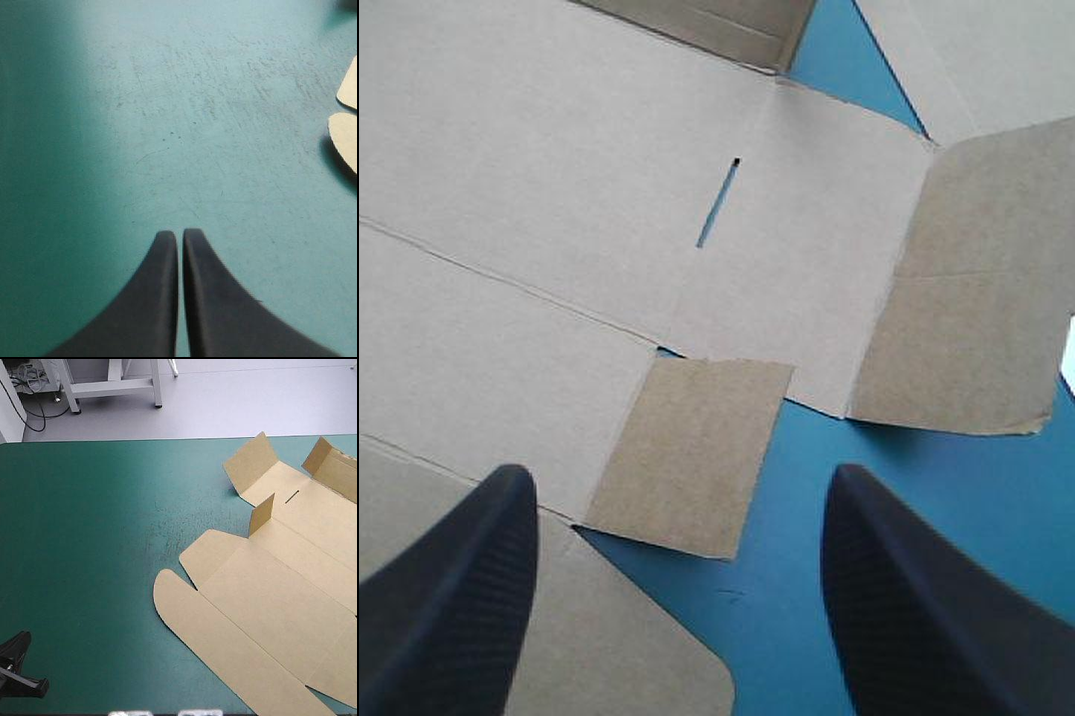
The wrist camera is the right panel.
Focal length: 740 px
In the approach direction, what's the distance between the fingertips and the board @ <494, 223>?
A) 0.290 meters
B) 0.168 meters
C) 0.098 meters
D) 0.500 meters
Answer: A)
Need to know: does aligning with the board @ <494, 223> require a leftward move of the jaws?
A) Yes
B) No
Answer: A)
